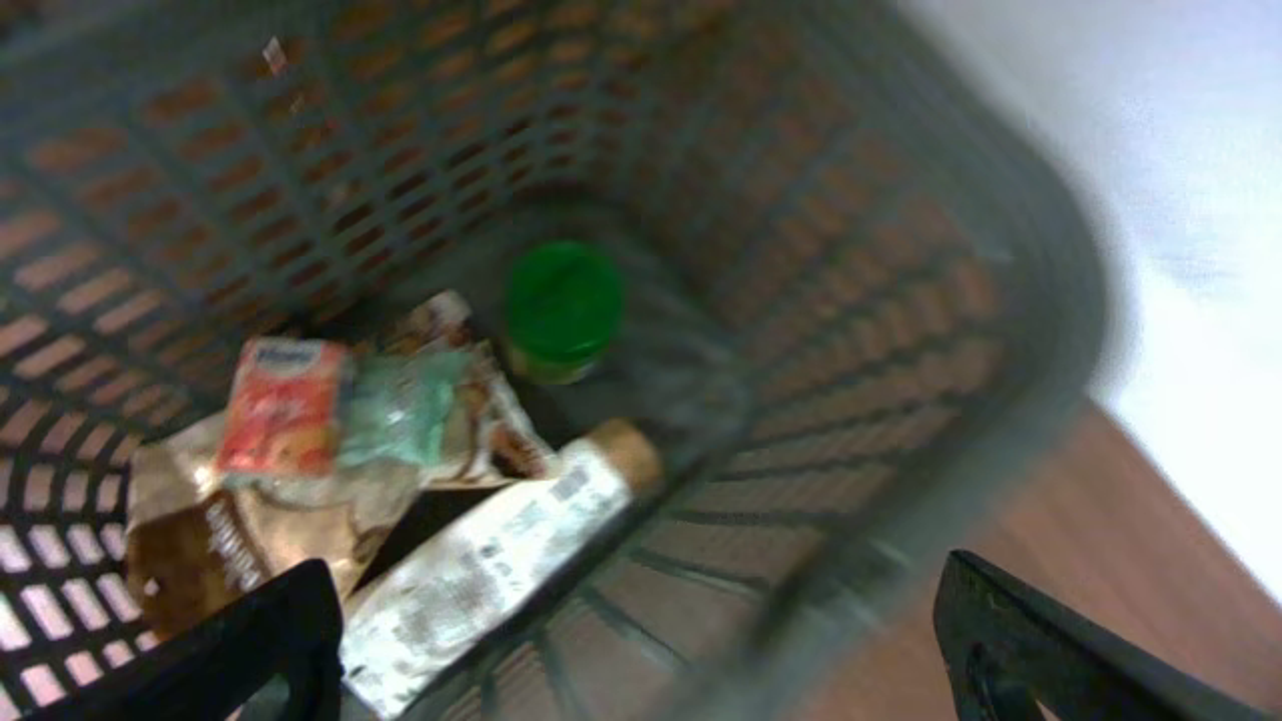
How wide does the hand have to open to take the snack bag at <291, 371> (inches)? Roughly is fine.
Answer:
Roughly 2 in
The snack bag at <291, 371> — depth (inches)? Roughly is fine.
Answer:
Roughly 14 in
